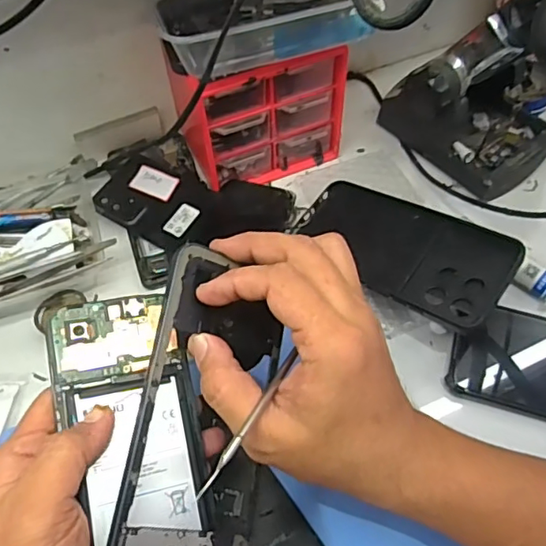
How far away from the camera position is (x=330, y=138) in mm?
508

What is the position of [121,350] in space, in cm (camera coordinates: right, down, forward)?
(-8.6, 4.4, 31.4)

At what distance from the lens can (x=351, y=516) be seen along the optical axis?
0.35 m

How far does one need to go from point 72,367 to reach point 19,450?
4.9 cm

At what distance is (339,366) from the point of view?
256 millimetres

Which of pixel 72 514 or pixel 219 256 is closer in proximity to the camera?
pixel 72 514

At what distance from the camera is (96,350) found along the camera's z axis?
0.31 m

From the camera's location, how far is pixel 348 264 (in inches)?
12.10

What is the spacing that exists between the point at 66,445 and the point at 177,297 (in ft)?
0.29

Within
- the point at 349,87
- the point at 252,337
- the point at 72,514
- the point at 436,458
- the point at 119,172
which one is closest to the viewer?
the point at 72,514

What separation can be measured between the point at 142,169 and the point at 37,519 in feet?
1.07

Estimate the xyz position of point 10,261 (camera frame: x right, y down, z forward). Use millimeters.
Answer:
(-211, -9, 447)

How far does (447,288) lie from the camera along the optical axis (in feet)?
1.30

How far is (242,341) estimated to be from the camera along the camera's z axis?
0.31 m

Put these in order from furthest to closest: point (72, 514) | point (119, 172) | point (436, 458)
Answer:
1. point (119, 172)
2. point (436, 458)
3. point (72, 514)

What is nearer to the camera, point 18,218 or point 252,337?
point 252,337

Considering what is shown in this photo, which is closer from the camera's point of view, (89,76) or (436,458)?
(436,458)

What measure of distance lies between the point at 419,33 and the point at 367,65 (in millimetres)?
61

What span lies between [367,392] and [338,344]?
29 mm

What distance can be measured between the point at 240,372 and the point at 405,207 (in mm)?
227

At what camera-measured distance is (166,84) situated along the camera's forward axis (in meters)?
0.48

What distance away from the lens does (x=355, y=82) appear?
573mm

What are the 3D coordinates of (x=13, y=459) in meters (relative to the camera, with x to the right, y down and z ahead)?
(-0.124, 0.089, 0.265)
